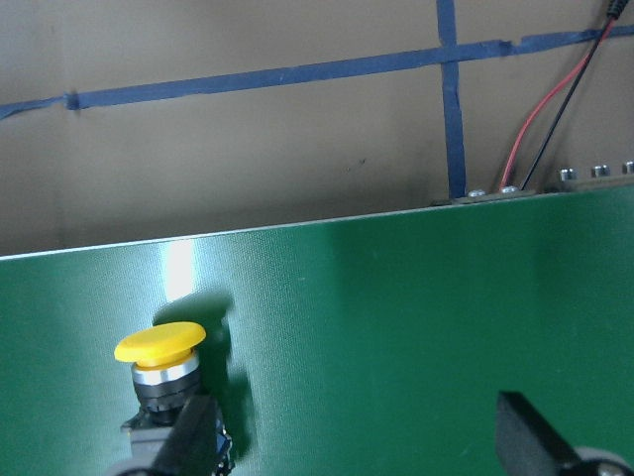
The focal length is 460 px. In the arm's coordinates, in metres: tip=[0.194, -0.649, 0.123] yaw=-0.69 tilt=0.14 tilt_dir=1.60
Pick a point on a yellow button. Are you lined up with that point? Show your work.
Yellow button: at (163, 381)
Going straight down, the gripper lands at: (356, 359)
Error right in the picture ≈ -0.086 m
Error up in the picture ≈ -0.005 m
Picture right, in the arm's axes = (cos(yaw), sin(yaw)) = (cos(-0.69), sin(-0.69)) = (0.771, -0.637)
Picture up, in the arm's axes = (-sin(yaw), cos(yaw)) = (0.637, 0.771)
Move = error right × picture right + error up × picture up = -0.086 × (0.771, -0.637) + (-0.005) × (0.637, 0.771) = (-0.069, 0.051) m
Target = tip + move = (0.194, -0.649) + (-0.069, 0.051) = (0.125, -0.598) m
Length of the move = √((-0.069)² + 0.051²) = 0.086 m
Lined up (within 0.02 m)? 0.086 ≥ 0.02, so no
